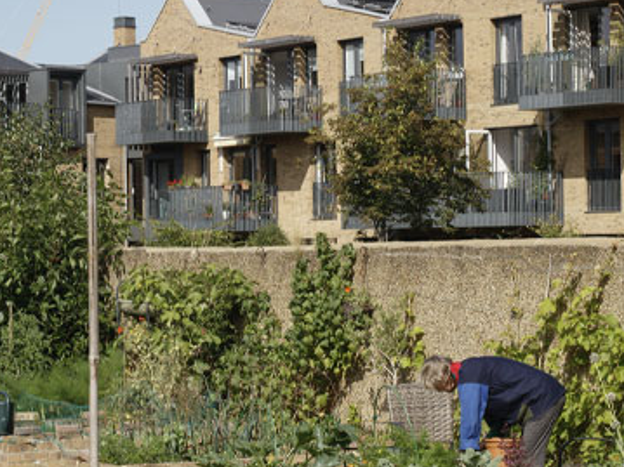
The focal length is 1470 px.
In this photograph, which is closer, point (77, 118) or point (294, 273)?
point (294, 273)

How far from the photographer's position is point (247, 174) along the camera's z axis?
1854 inches

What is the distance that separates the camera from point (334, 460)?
1017cm

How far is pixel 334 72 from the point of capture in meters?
44.1

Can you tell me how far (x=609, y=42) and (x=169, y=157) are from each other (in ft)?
60.9

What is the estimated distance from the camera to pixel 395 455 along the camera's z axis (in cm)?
1007

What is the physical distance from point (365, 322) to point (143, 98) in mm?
38316

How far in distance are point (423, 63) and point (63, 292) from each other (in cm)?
1821

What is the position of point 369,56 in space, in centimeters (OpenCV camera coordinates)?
(166, -515, 4314)

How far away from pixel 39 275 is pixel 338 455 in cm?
818

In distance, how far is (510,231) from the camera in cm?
3885

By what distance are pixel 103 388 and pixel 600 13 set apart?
24607mm

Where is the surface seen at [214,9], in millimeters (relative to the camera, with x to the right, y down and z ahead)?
(-3424, -7869, 51969)

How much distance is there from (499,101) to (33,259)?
23583 millimetres

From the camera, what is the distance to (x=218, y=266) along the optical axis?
16227mm

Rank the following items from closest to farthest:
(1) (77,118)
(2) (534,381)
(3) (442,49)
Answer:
(2) (534,381) < (3) (442,49) < (1) (77,118)

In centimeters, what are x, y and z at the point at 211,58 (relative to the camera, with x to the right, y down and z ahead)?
(-334, -581, 4894)

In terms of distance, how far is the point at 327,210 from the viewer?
4300 centimetres

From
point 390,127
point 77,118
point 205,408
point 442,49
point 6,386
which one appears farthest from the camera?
point 77,118

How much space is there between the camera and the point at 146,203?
50.4 m

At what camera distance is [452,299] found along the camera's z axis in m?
13.3

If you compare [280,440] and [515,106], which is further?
[515,106]
